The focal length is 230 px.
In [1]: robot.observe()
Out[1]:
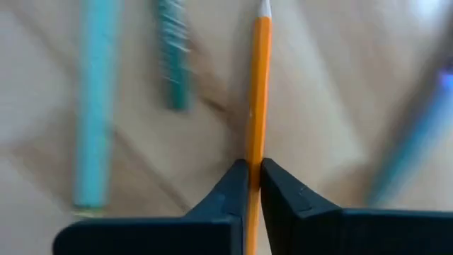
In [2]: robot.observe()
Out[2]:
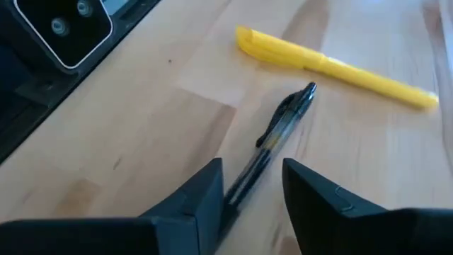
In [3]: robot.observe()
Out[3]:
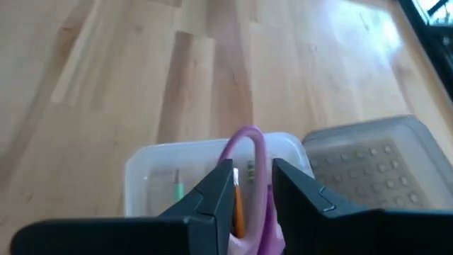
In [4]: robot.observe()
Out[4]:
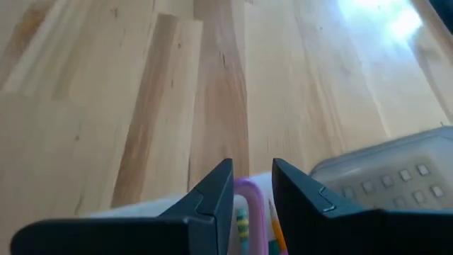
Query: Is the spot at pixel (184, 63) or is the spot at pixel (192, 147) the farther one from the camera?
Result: The spot at pixel (184, 63)
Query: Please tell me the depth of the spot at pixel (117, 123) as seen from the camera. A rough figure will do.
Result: 161 millimeters
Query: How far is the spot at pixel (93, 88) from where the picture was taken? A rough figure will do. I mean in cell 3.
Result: 196 millimeters
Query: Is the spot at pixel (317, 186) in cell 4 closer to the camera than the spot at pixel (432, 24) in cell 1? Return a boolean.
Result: True
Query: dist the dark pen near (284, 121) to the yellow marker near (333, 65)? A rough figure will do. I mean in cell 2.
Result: 57 millimeters
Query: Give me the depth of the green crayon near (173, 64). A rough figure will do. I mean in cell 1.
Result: 91 millimeters
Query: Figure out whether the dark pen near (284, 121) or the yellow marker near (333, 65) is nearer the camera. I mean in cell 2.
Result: The dark pen
